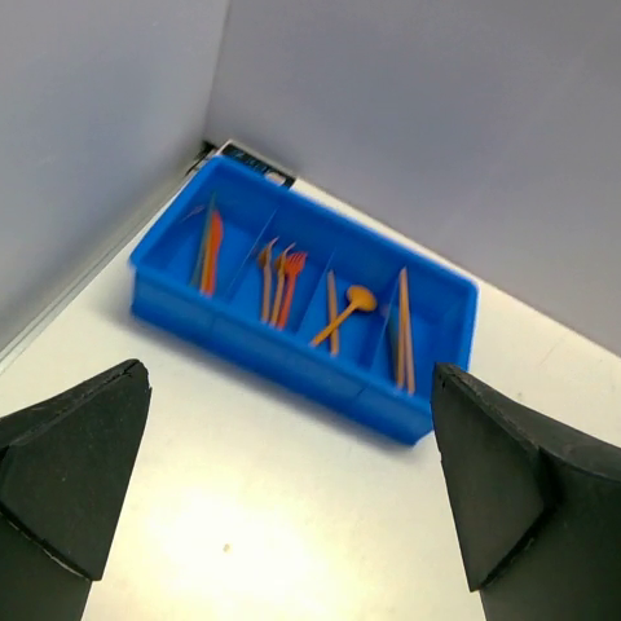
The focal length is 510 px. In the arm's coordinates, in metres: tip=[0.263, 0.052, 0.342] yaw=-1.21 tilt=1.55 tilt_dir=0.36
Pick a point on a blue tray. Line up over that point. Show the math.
Blue tray: at (351, 382)
Going straight down, the gripper lands at: (153, 580)
Offset right in the picture ~ 0.143 m
Offset up in the picture ~ 0.168 m
Picture right, in the arm's axes = (cos(yaw), sin(yaw)) = (cos(-1.21), sin(-1.21)) = (0.353, -0.936)
Picture up, in the arm's axes = (-sin(yaw), cos(yaw)) = (0.936, 0.353)
Move = offset right * picture right + offset up * picture up = 0.143 * (0.353, -0.936) + 0.168 * (0.936, 0.353) = (0.208, -0.075) m
New position = tip + move = (0.263, 0.052) + (0.208, -0.075) = (0.471, -0.023) m
Distance to move = sqrt(0.208**2 + (-0.075)**2) = 0.221 m
Already lined up (within 0.02 m)? 0.221 >= 0.02, so no
